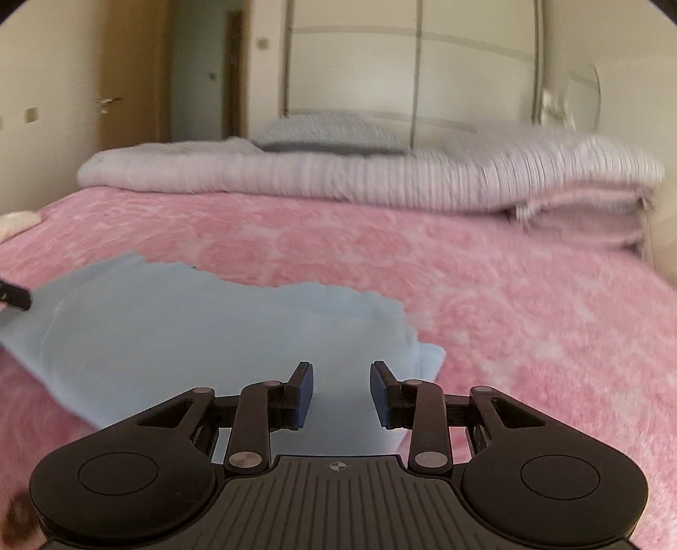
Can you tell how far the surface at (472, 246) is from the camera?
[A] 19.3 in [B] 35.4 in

A

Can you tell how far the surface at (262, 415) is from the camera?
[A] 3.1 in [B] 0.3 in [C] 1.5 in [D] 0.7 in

A

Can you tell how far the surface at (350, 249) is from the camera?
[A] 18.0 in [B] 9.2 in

A

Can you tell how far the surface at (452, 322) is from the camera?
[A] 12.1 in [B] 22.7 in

A

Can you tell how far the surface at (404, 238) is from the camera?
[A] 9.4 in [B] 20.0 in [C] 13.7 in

B

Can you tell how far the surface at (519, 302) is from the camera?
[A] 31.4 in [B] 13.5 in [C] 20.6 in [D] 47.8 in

B

